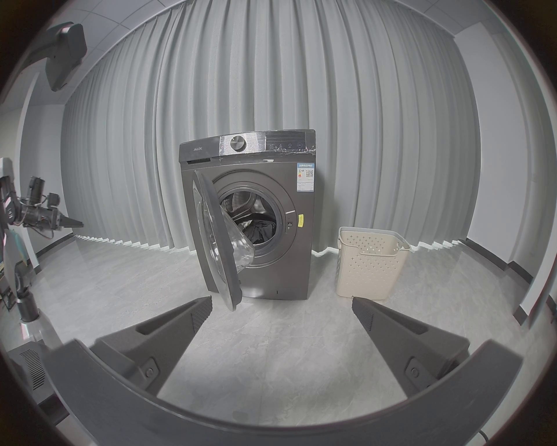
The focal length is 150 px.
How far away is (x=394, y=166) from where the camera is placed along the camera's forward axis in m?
0.971

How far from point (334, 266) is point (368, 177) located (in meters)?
0.732

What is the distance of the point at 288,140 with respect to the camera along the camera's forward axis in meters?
0.514

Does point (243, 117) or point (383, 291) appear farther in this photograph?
point (243, 117)

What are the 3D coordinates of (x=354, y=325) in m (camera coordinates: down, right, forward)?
(0.500, 0.368, 0.601)

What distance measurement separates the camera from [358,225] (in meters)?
1.171

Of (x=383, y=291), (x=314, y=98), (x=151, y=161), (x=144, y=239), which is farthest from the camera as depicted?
(x=144, y=239)

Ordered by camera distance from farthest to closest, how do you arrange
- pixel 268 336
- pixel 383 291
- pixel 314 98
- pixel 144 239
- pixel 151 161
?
pixel 144 239
pixel 151 161
pixel 314 98
pixel 383 291
pixel 268 336

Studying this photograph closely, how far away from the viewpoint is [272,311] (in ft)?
2.374

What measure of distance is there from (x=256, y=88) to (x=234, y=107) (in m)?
0.215

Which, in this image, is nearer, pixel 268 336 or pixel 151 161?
pixel 268 336

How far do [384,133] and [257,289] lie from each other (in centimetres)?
140.2

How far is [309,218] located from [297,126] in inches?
27.98

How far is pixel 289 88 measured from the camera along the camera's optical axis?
83.9 cm

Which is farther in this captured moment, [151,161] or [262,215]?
[151,161]

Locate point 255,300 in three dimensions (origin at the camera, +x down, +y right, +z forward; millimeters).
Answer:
(443, -134, 801)

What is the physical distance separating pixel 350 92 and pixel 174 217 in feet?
5.860

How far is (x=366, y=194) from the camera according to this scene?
1.078 metres

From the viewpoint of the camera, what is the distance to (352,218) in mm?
1153

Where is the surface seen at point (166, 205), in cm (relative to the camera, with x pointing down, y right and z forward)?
(-15.5, -101.4, 117.4)

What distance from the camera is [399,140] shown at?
0.887m

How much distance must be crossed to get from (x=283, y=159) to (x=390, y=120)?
1.051 metres

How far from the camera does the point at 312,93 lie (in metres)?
0.862
